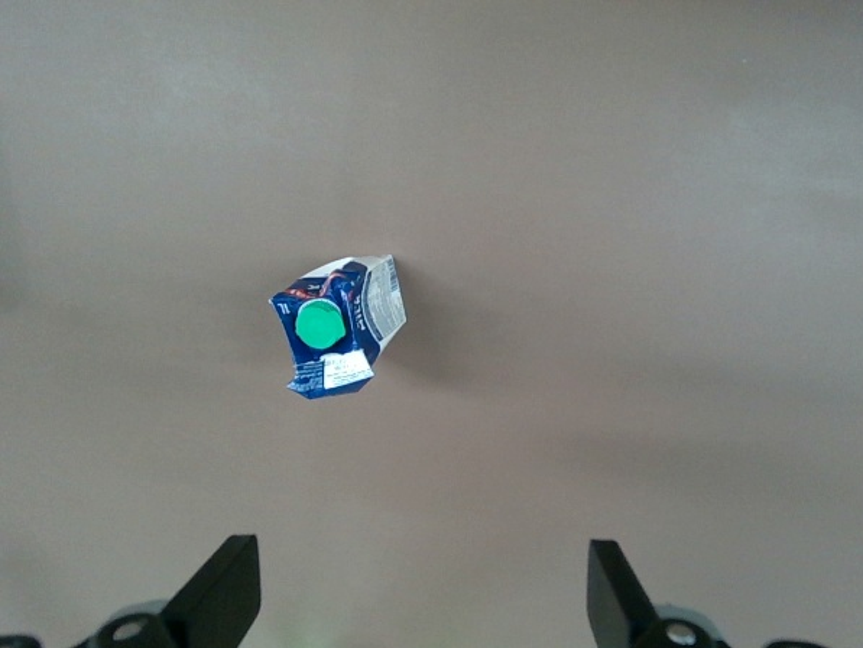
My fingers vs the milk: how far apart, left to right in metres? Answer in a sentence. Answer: The lateral shift required before the jaws line up with the milk is 0.077 m left.
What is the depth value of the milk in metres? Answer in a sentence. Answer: Relative to the camera, the milk sits at a depth of 0.386 m.
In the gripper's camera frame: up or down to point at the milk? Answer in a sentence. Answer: In the gripper's camera frame, the direction toward the milk is up.
